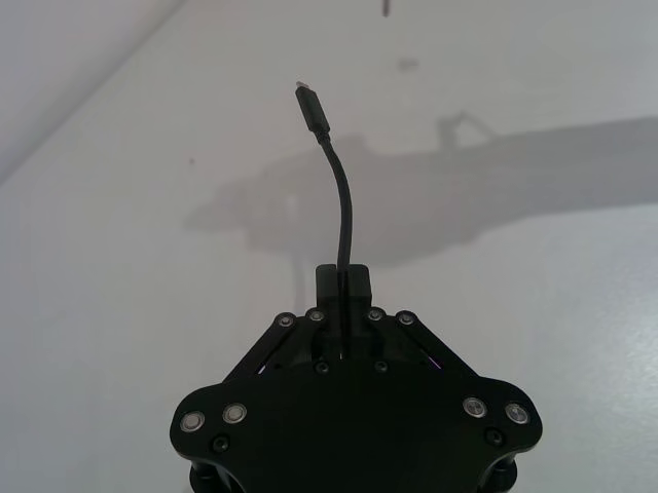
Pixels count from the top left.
### Is it the case that the spot at (641, 169) is closer to the camera than the spot at (404, 92)?
yes

### Is it the case that the spot at (84, 406) is closer to the camera than the spot at (628, 477)?
no

### Is it the case that the spot at (256, 35) is closer to the camera than the spot at (284, 201)?
no

### Camera-to-spot at (461, 205) range? Reply in plain English.
The camera is 24.4 centimeters from the spot at (461, 205).

### How long would a straight line from the spot at (404, 92) to the spot at (628, 477) be? Reply in plain English.
It comes to 26.8 centimeters.

